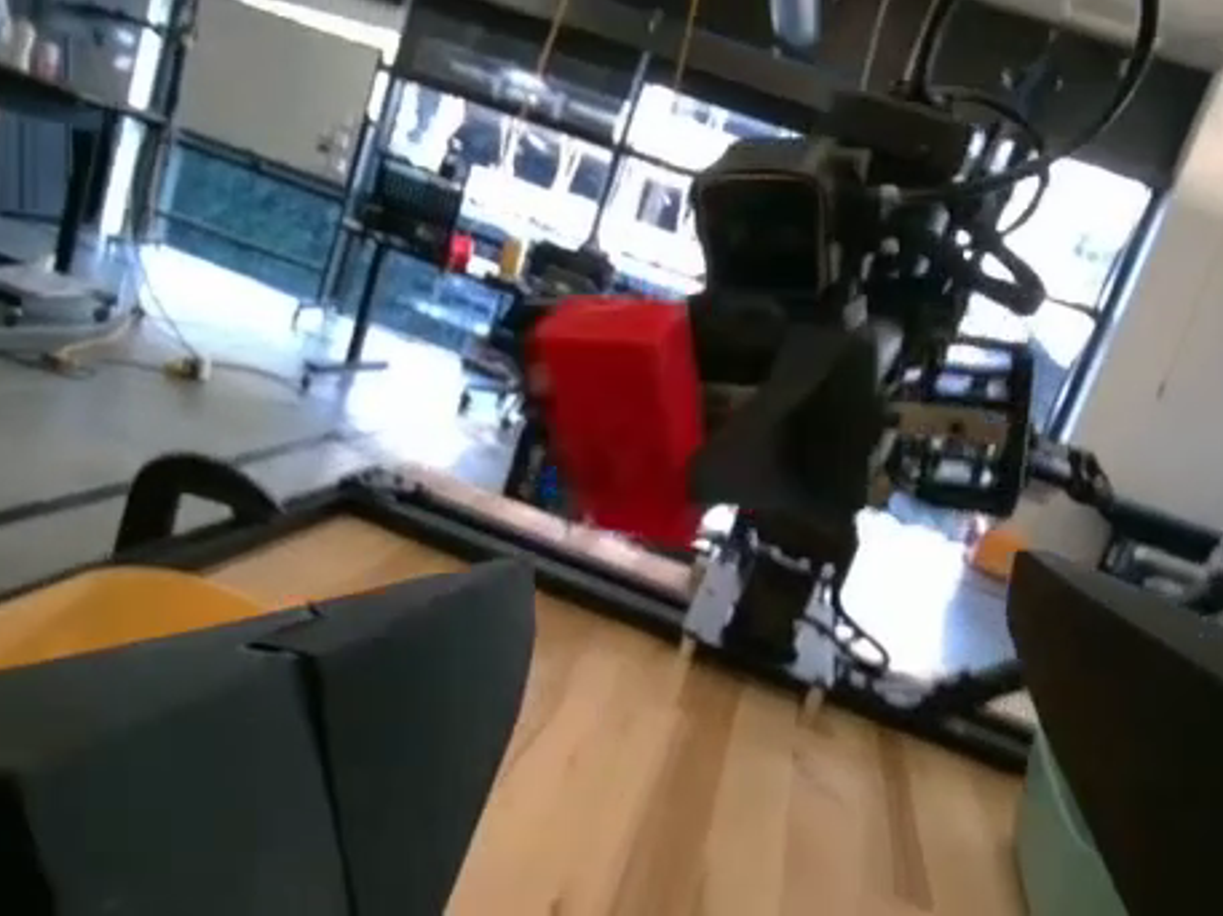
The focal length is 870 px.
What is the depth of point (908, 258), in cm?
32.7
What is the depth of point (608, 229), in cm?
448.9
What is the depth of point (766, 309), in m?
0.298
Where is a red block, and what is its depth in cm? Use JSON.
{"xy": [611, 344], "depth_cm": 19.9}
